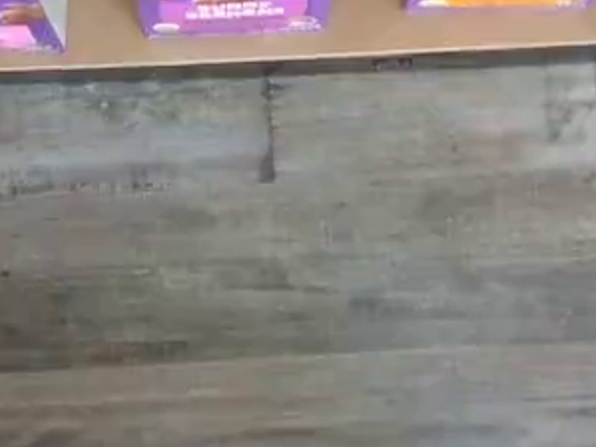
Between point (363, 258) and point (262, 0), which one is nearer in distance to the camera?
point (262, 0)

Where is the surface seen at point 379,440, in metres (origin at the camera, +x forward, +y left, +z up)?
(0.949, -0.065, -0.171)

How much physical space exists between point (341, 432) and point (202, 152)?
0.830 feet

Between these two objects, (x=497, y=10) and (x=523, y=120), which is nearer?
(x=497, y=10)

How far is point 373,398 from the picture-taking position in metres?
0.95

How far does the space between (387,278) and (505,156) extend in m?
0.14

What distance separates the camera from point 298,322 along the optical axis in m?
0.96

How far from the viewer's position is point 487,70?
1.01 metres

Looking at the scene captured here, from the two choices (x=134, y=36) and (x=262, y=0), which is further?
(x=134, y=36)

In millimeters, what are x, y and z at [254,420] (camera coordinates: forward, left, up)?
(949, 35, -156)

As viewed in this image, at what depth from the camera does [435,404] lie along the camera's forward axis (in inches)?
37.64

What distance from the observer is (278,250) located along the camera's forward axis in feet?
3.19

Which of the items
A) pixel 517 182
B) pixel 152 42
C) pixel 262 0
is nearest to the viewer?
pixel 262 0

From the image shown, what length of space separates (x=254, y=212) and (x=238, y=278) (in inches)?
2.19

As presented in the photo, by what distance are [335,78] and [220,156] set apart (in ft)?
0.38

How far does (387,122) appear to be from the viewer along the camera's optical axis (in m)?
1.00

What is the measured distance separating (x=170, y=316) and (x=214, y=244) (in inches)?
2.70

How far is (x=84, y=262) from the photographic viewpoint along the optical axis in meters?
0.97

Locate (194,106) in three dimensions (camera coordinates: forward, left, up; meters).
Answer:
(0.993, 0.086, 0.096)

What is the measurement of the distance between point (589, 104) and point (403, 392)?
0.911 feet

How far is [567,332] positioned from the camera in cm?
97.0

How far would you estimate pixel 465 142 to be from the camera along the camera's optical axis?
3.264ft

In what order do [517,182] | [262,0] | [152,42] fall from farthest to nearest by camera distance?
[517,182] > [152,42] > [262,0]
